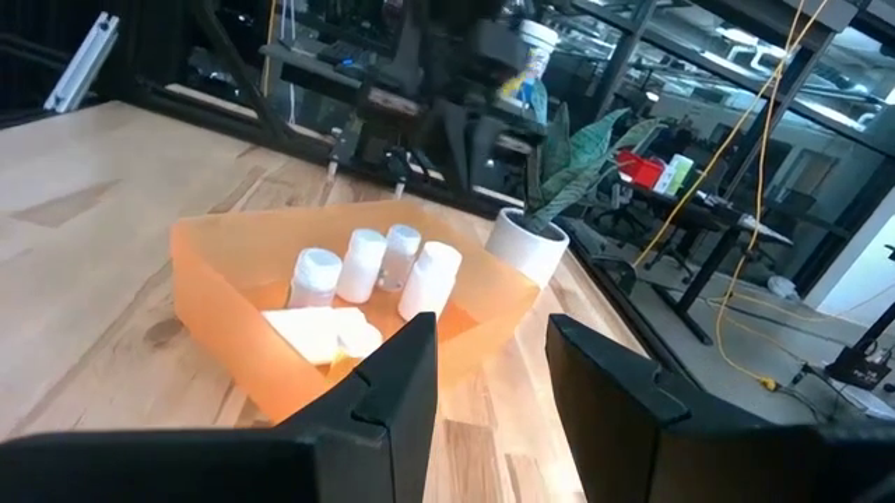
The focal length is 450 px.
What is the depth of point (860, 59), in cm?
348.3
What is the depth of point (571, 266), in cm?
71.2
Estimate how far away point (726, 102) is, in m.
3.38
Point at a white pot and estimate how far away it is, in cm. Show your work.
Position in the image: (529, 250)
Edges: (495, 220), (558, 262)
Apparent size = √((558 - 495)² + (262 - 220)²) = 76 px
Real size ≈ 9.3 cm
Distance from the camera = focal length · real size / apparent size = 450 · 9.3 / 76 = 55.1 cm
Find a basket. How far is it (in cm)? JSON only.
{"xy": [224, 302], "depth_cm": 27.6}
